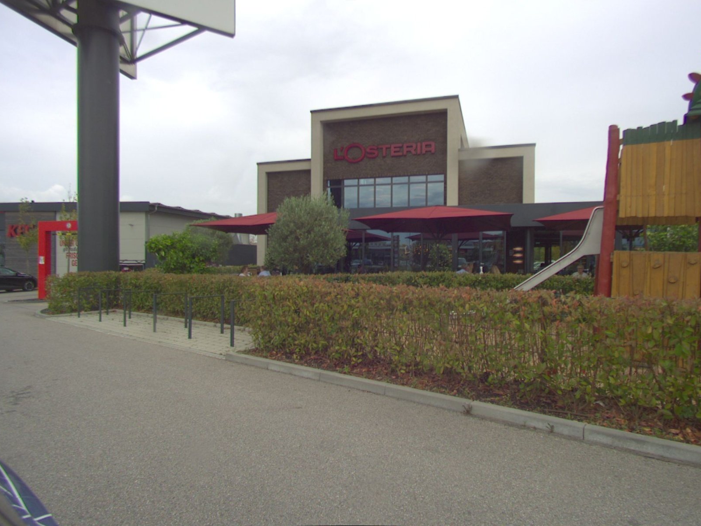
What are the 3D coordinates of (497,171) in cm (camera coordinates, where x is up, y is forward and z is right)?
(438, 2148, 724)

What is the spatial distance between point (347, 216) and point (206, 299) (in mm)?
3900

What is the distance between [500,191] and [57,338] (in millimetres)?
18920

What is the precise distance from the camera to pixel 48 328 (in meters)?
10.3

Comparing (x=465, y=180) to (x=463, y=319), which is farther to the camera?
(x=465, y=180)

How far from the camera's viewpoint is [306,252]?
9347 millimetres

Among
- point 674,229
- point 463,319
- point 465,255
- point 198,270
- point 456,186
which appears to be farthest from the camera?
point 456,186

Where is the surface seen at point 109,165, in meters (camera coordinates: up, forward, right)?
(3.11, 14.39, -7.91)

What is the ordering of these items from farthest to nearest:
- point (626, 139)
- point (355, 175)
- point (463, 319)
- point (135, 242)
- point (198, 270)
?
point (135, 242)
point (355, 175)
point (198, 270)
point (626, 139)
point (463, 319)

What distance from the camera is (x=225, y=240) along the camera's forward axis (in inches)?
699

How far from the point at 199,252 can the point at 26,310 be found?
7.08 metres

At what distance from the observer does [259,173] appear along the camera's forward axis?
25.3 meters

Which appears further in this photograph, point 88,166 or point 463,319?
point 88,166

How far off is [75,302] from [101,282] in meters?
0.87

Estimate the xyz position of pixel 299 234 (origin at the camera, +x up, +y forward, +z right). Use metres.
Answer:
(0.58, 9.10, -1.06)

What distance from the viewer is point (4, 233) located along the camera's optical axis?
36079 millimetres

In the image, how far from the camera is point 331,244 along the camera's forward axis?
357 inches

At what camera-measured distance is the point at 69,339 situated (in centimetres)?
873

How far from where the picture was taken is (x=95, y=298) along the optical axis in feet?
43.7

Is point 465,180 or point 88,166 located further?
point 465,180

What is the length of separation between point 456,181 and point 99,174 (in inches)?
605

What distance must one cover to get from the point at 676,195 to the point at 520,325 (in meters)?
3.17

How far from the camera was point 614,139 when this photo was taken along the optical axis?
619 centimetres
